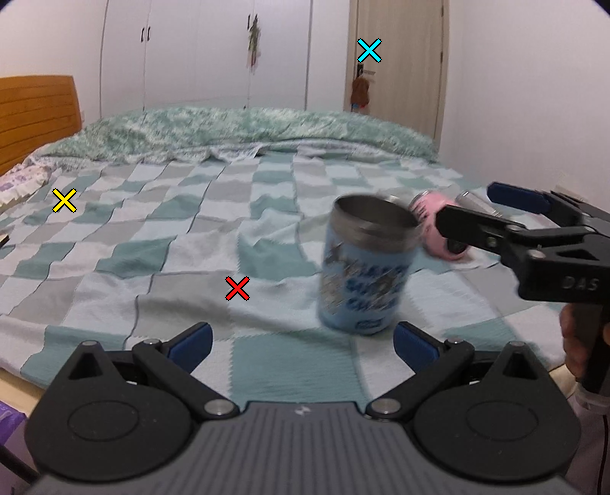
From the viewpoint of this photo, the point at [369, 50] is 1777mm away.
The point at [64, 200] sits 547mm from the camera.
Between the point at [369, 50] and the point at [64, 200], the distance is 2232mm.
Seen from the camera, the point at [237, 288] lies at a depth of 287mm.
